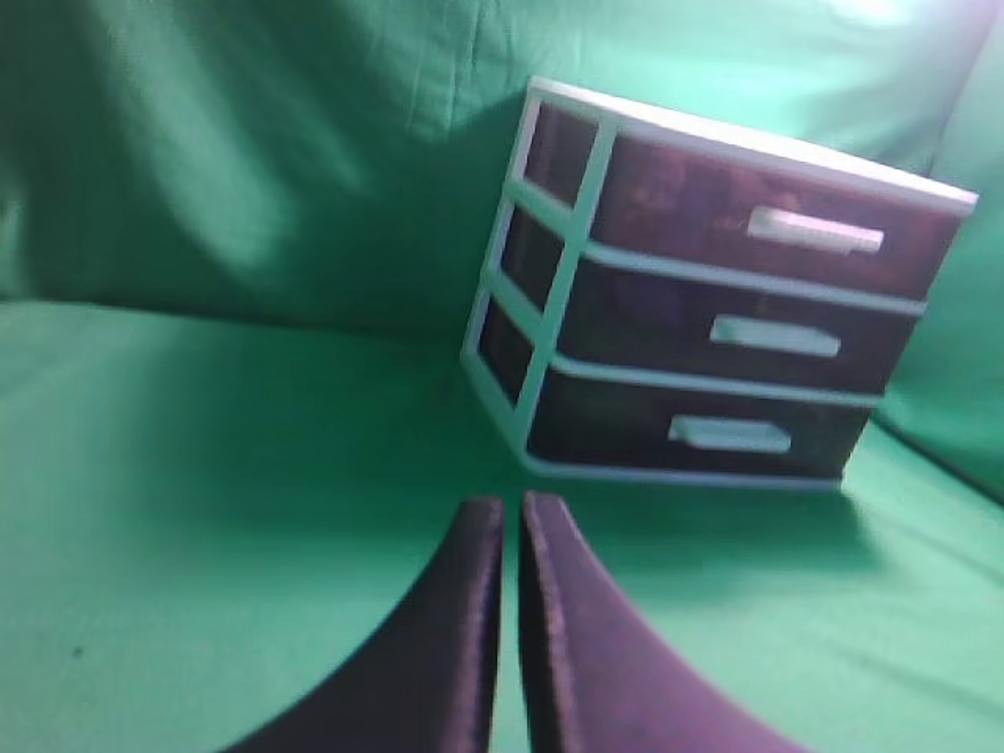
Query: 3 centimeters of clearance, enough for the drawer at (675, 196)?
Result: no
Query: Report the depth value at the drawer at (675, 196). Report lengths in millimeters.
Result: roughly 565 millimeters
